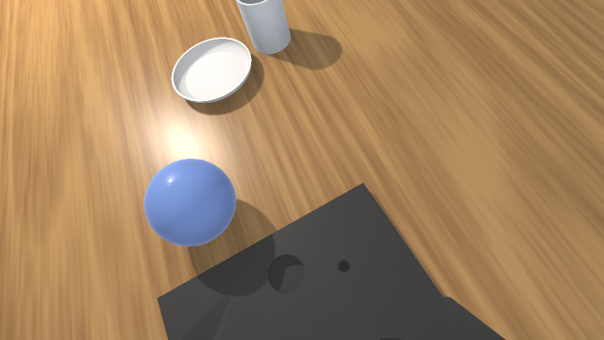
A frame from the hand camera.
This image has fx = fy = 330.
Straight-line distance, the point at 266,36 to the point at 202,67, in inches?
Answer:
2.7
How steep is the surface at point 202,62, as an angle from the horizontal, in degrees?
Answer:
2
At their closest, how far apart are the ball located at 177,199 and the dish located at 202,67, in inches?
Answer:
2.8
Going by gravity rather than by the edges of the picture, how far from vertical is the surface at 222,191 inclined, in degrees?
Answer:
24
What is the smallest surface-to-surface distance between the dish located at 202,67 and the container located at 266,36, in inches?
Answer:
0.3
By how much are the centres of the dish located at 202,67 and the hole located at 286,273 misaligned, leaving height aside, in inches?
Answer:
7.6
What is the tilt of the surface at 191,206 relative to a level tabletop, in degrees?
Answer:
37
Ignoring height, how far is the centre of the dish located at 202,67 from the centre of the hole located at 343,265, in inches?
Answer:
8.1
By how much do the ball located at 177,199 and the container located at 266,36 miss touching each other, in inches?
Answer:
5.1
